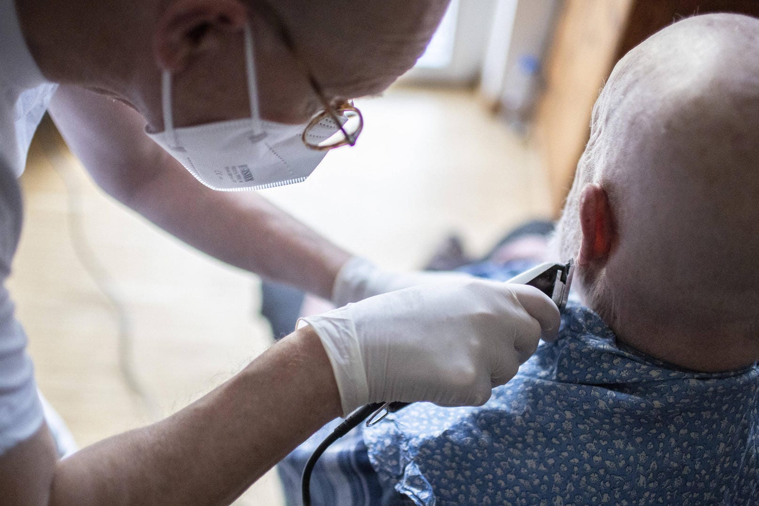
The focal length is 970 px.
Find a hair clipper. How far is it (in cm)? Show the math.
Position in the image: (532, 277)
Opposite edges: (366, 425), (573, 261)
Size in the image = √((573 - 366)² + (425 - 261)²) = 264 px
Actual size ≈ 18.1 cm
Depth = focal length × actual size / size in the image = 970 × 18.1 / 264 = 66.5 cm
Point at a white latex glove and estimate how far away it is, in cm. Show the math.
Position in the image: (435, 341)
Opposite edges: (330, 357), (558, 321)
Size in the image = √((558 - 330)² + (357 - 321)²) = 231 px
Actual size ≈ 14.9 cm
Depth = focal length × actual size / size in the image = 970 × 14.9 / 231 = 62.6 cm
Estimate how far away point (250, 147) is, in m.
0.64
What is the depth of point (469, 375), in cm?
61.5
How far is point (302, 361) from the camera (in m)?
0.61
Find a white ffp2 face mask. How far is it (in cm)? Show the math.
Position in the image: (241, 144)
Opposite edges: (145, 132), (323, 156)
Size in the image = √((323 - 145)² + (156 - 132)²) = 180 px
Actual size ≈ 12.0 cm
Depth = focal length × actual size / size in the image = 970 × 12.0 / 180 = 64.7 cm
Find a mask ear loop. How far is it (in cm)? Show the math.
Position in the image: (252, 85)
Opposite edges: (246, 23), (258, 139)
Size in the image = √((258 - 246)² + (139 - 23)²) = 117 px
Actual size ≈ 7.1 cm
Depth = focal length × actual size / size in the image = 970 × 7.1 / 117 = 58.9 cm
